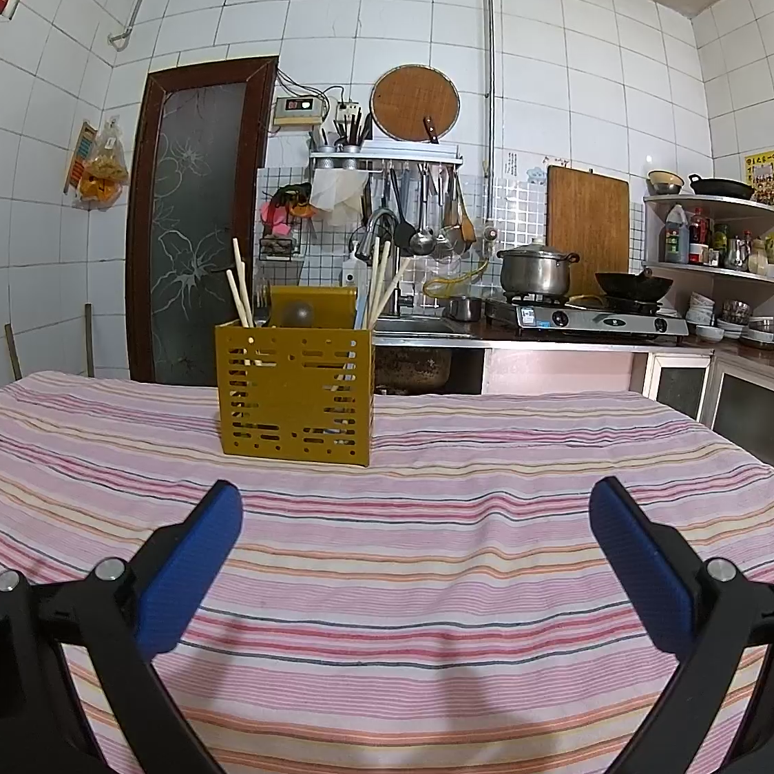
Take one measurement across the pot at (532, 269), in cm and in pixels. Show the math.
True size ≈ 23.0 cm
Edges: (501, 269), (569, 270)
Size in the image = sqrt((569 - 501)^2 + (270 - 269)^2) = 68 px
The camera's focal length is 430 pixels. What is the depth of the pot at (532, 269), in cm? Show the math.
Depth = focal length * true size / size in the image = 430 * 23.0 / 68 = 145.4 cm
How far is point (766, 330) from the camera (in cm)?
138.1
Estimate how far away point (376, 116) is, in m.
1.52
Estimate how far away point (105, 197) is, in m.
1.40
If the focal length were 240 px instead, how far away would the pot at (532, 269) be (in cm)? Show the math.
Depth = focal length * true size / size in the image = 240 * 23.0 / 68 = 81.2 cm
